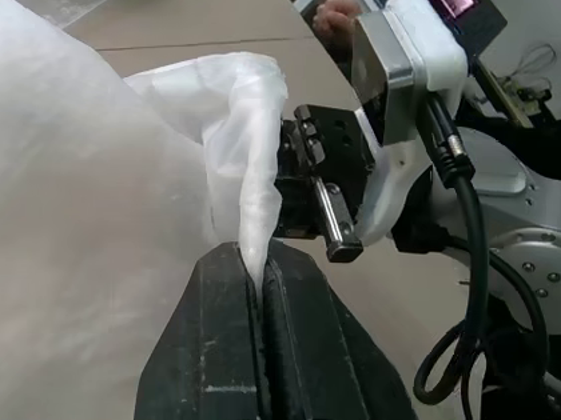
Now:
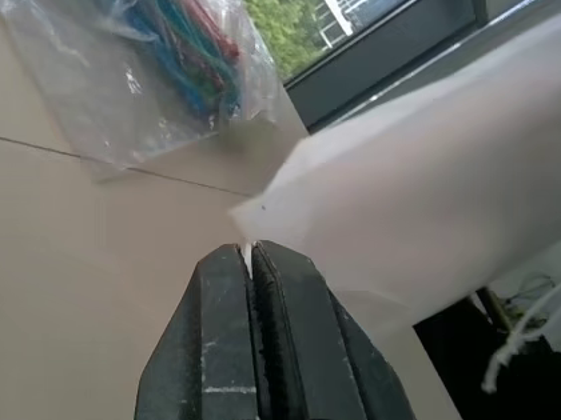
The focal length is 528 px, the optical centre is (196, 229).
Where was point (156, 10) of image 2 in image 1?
out of view
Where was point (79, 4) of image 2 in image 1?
out of view
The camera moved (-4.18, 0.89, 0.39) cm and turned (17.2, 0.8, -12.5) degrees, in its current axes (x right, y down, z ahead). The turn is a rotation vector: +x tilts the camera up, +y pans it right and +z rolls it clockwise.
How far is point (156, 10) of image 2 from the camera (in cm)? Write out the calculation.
In image 1: out of view, so can't triangulate
Depth ~ 35.4 cm
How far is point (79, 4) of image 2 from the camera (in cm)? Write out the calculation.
In image 1: out of view, so can't triangulate
Depth ~ 30.7 cm
